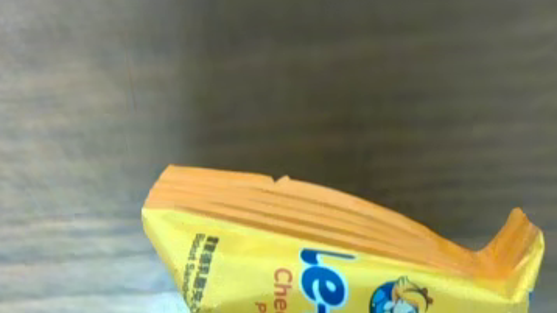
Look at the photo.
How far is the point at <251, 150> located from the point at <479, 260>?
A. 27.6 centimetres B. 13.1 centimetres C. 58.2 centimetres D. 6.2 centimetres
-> D
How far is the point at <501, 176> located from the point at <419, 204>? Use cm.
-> 2.0 centimetres
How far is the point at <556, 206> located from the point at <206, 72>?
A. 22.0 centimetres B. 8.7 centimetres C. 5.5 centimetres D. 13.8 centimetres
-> B
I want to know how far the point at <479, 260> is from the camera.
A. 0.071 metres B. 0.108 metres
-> A
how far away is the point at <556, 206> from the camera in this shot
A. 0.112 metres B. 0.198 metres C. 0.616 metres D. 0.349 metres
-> A
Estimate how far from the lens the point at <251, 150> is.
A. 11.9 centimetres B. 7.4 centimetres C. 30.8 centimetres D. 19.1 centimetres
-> A
